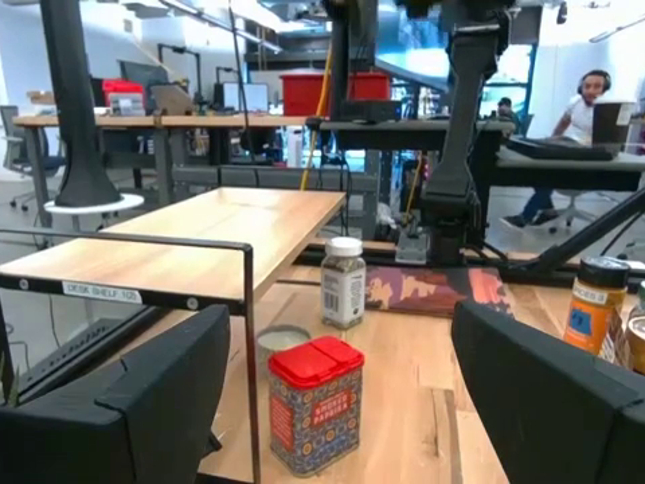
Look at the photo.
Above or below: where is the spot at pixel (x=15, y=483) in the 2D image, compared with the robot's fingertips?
below
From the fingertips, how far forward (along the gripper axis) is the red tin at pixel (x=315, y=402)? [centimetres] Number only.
14.9
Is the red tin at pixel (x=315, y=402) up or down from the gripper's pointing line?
down
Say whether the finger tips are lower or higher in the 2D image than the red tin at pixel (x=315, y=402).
higher
